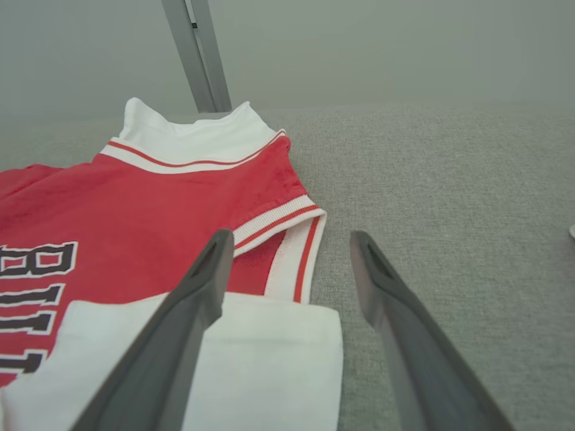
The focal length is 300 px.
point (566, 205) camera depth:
18 centimeters
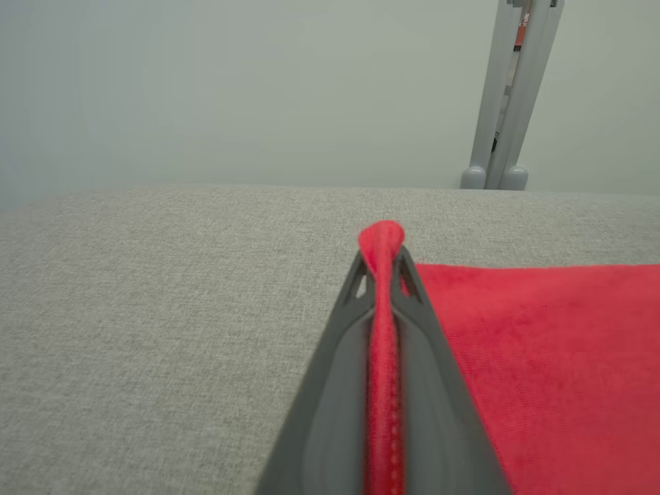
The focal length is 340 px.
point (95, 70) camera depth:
50 centimeters
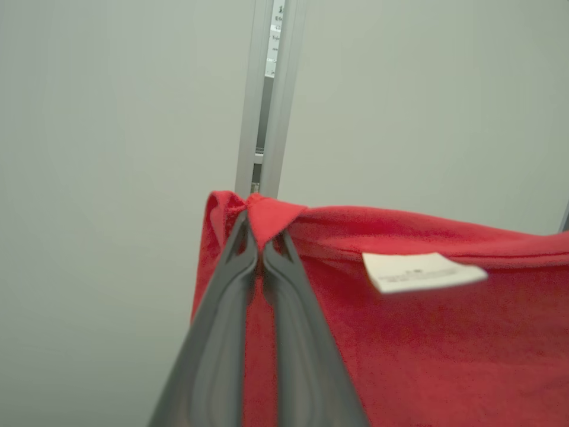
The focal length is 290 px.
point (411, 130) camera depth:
65 centimeters
